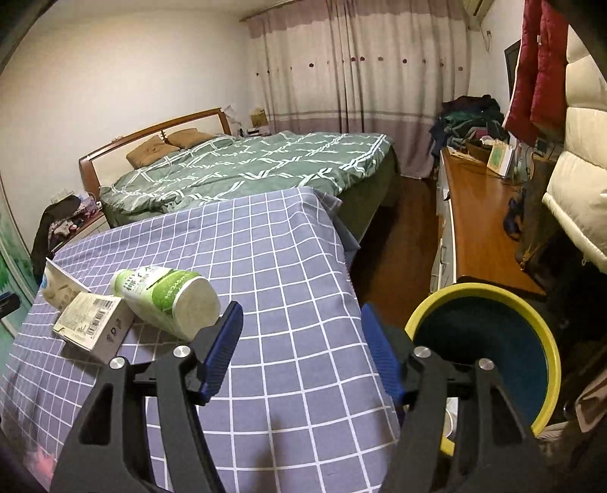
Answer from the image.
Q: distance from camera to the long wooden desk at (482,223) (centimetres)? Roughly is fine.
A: 61
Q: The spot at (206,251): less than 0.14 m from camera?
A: No.
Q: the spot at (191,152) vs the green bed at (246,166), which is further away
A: spot at (191,152)
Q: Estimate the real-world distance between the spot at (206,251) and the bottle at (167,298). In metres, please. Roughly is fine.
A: 0.15
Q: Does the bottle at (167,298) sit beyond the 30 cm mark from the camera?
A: No.
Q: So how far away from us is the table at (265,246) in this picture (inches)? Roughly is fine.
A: 11
